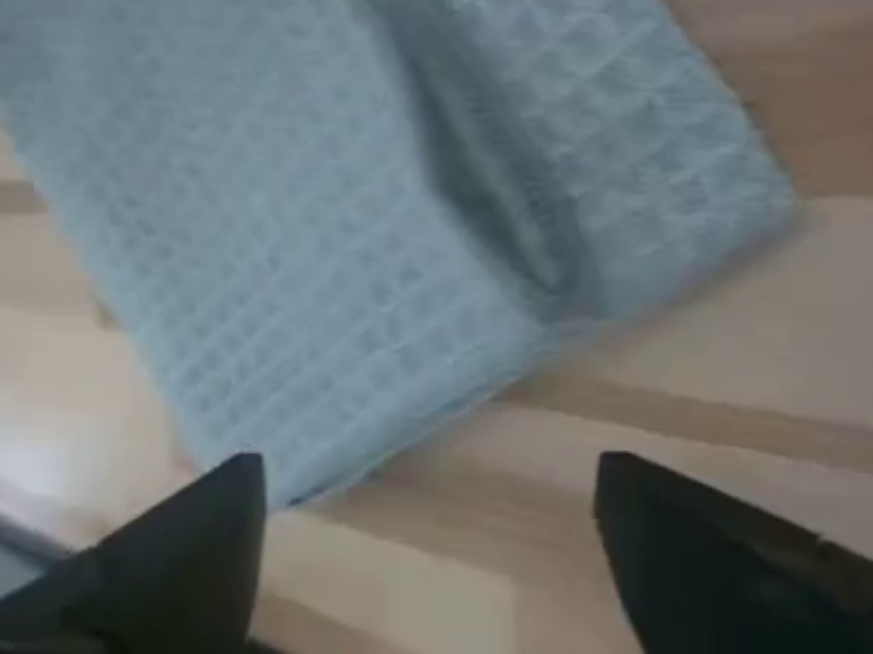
What lateral and vertical jog brings the TCP onto the line toward the grey waffle weave near (395, 156)?
[a] left 0.3cm / down 4.0cm
[b] left 0.3cm / up 4.0cm
[b] left 0.3cm / up 4.0cm
Advance the TCP 3cm along its approach direction: would it remain short of the grey waffle weave near (395, 156)?
[a] Yes
[b] No
[a] Yes
